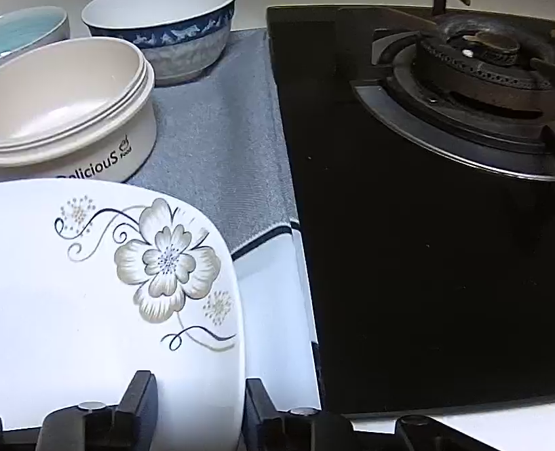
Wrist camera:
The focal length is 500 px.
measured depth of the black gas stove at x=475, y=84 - 29.4 cm.
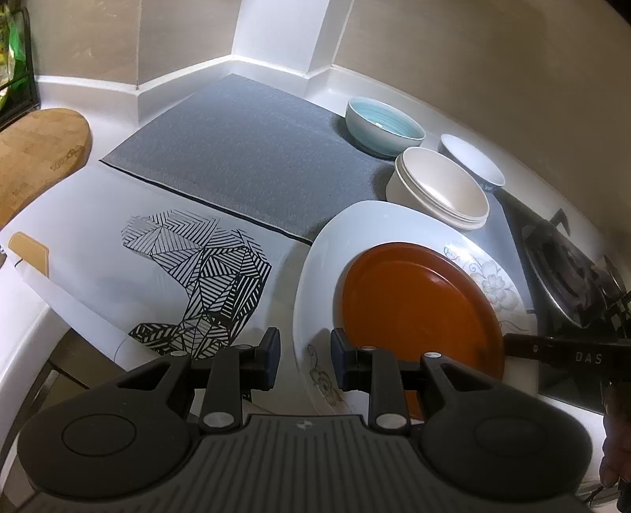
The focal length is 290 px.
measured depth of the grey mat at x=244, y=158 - 30.6 cm.
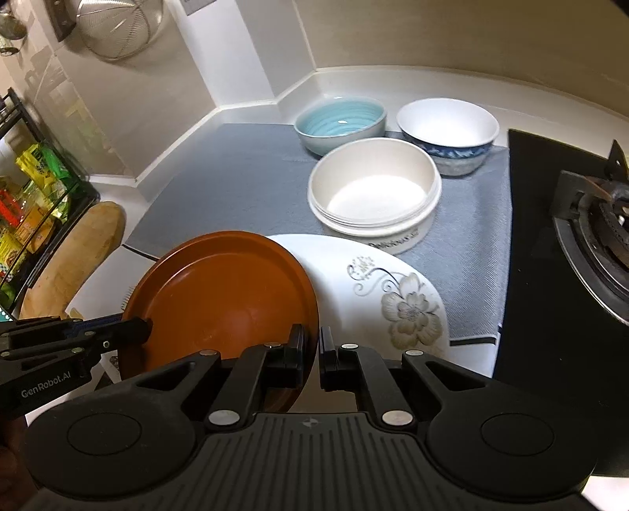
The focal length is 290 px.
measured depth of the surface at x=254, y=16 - 33.7 cm.
